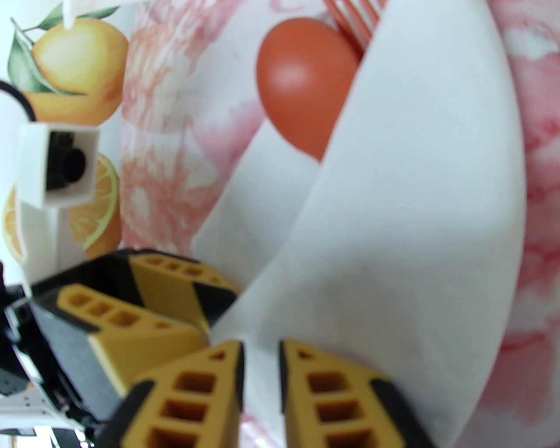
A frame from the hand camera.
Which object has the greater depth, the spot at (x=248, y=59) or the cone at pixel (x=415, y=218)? Looks like the spot at (x=248, y=59).
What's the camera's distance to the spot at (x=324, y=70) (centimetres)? I'd estimate 6.7 centimetres.
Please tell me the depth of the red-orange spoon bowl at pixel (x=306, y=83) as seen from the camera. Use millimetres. The camera is 72 millimetres from the red-orange spoon bowl at pixel (x=306, y=83).
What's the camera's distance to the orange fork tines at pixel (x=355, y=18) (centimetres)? That's 7.0 centimetres.
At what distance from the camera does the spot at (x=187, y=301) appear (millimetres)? About 131 millimetres.
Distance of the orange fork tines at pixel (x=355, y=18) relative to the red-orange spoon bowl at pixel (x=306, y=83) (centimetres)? ~3.0 centimetres
